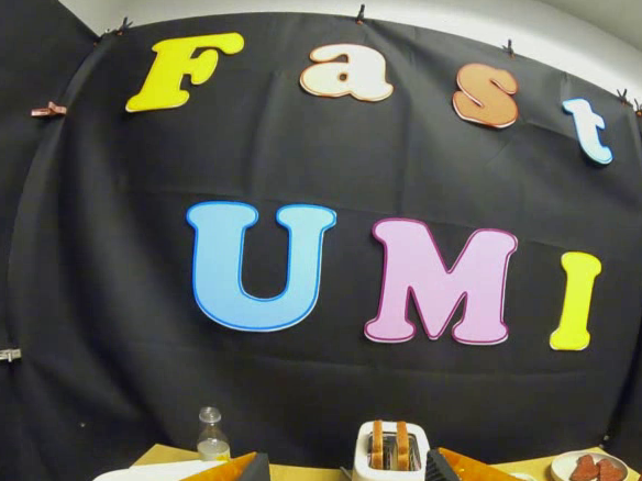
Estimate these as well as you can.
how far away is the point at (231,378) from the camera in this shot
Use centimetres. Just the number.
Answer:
69.7
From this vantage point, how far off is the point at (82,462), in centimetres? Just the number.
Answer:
60.9
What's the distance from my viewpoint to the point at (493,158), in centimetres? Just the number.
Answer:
77.3
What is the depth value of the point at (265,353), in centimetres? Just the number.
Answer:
71.3
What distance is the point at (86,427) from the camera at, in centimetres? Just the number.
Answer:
64.7
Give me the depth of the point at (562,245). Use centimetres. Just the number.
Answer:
70.7
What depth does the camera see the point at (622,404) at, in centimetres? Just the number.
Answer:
62.5
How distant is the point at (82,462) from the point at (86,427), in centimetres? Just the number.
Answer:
13.7
